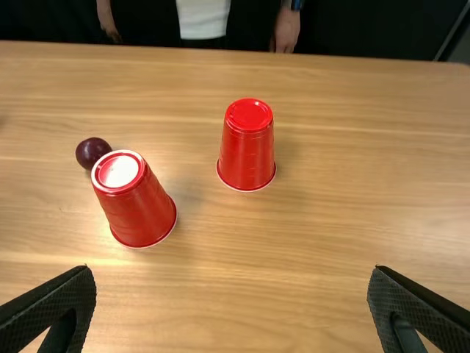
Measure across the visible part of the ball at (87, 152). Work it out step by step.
Real size ≈ 5.3 cm
Endpoints: (78, 162), (103, 139)
Size in pixels = √((103 − 78)² + (162 − 139)²) = 34 px
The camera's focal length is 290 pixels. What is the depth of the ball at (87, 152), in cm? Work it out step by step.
Distance from the camera = focal length × real size ÷ size in pixels = 290 × 5.3 ÷ 34 = 45.2 cm
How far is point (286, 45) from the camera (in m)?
0.684
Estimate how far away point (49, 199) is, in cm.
43.3
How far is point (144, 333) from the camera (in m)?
0.327
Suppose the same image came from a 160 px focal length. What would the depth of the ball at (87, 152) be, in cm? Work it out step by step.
Distance from the camera = focal length × real size ÷ size in pixels = 160 × 5.3 ÷ 34 = 24.9 cm
